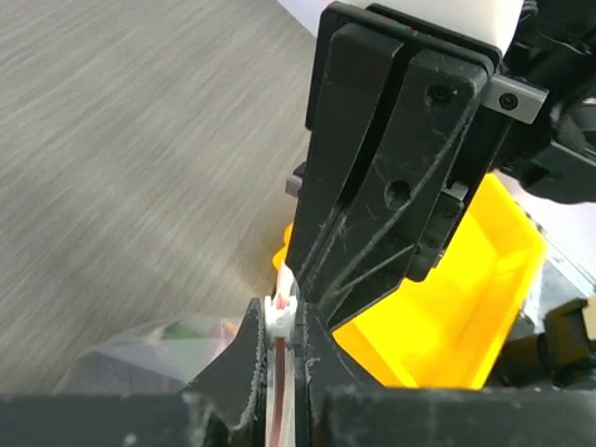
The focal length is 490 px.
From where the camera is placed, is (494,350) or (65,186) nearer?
(65,186)

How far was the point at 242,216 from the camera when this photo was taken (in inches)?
19.55

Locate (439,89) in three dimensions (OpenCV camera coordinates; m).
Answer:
(0.043, -0.041, 0.152)

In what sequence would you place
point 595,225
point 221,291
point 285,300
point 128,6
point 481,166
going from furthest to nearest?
point 595,225 → point 128,6 → point 221,291 → point 481,166 → point 285,300

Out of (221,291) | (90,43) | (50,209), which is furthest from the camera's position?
(90,43)

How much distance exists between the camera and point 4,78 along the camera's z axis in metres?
0.422

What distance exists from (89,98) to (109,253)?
0.155 meters

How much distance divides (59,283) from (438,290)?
1.405 feet

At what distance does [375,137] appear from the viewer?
167 millimetres

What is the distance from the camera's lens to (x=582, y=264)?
0.828 meters

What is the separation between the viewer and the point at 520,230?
68.7 cm

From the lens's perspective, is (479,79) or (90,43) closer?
(479,79)

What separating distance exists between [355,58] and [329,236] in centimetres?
5.8

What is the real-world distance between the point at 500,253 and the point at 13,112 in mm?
620

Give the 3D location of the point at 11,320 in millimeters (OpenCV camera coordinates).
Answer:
(-203, 69, 343)

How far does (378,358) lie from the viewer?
0.441m

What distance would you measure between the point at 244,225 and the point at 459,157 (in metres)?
0.329

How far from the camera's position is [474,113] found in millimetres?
158

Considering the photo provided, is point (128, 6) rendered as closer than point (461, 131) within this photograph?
No

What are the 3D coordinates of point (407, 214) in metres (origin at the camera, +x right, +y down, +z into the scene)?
(0.041, -0.003, 0.188)

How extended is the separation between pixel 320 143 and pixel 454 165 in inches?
2.17

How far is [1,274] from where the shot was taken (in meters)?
0.354

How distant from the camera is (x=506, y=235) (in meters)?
0.699
